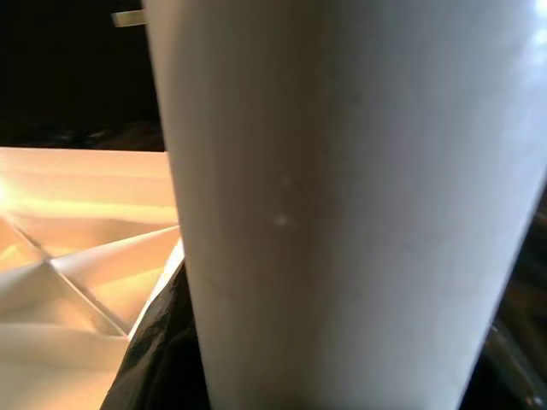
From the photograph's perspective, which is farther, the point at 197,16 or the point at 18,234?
the point at 18,234

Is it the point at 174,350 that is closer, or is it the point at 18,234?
the point at 174,350

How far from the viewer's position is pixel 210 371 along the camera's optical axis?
0.198 ft

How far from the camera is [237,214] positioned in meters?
0.052

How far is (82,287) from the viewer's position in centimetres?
26.6

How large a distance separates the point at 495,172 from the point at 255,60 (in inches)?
1.45

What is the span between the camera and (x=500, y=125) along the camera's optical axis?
0.151 ft

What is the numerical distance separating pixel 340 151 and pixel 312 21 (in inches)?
0.61

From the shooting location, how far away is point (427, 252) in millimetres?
51

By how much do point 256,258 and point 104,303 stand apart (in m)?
0.243

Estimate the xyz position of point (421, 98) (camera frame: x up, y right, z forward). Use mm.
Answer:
(13, 18, 43)

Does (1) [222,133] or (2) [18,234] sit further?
(2) [18,234]

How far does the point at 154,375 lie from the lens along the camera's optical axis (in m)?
0.056

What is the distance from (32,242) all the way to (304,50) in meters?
0.341

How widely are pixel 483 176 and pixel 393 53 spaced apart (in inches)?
0.87

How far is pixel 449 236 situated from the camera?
5.0 centimetres

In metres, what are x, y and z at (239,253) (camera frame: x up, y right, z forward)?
(-0.008, -0.005, 0.054)

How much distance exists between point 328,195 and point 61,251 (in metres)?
0.309

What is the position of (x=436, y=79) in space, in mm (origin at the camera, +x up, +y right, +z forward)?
(15, 20, 42)

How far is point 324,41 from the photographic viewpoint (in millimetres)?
40

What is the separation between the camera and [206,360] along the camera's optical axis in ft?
0.198
